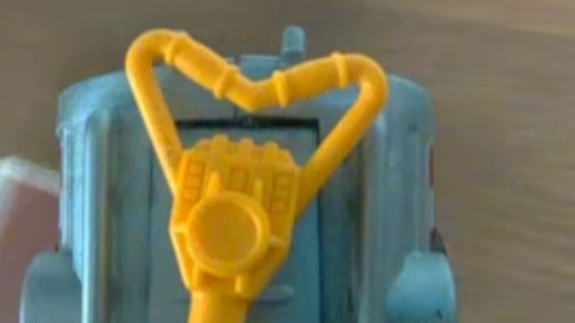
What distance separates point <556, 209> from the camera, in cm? ~30.3 centimetres
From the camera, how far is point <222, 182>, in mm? ~65 millimetres
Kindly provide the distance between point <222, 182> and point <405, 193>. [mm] ~21 millimetres
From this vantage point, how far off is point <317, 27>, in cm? ~36.6 centimetres
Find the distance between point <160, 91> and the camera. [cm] ~6.9 centimetres
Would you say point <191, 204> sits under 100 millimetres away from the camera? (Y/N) Y
